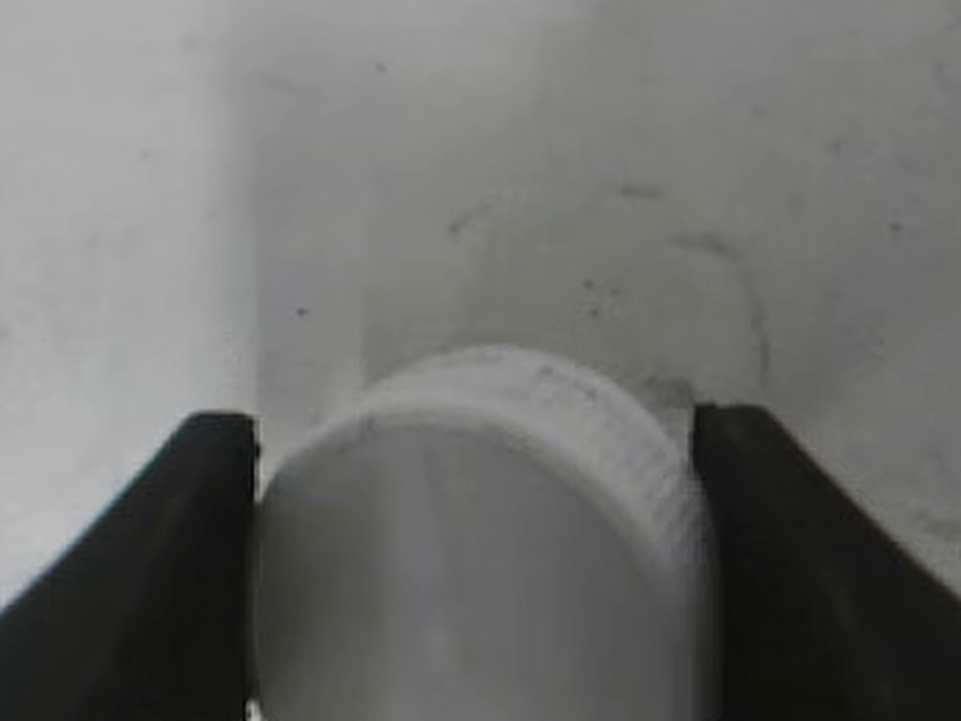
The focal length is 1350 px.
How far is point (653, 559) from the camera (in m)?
0.10
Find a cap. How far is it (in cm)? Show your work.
Location: (481, 647)
Opposite edges: (252, 622), (711, 622)
Span in pixels = 711 - 252 = 459 px
True span ~ 3.6 cm
Depth = focal length * true span / span in pixels = 1350 * 3.6 / 459 = 10.6 cm
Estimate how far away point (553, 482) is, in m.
0.10
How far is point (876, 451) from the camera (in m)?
0.13
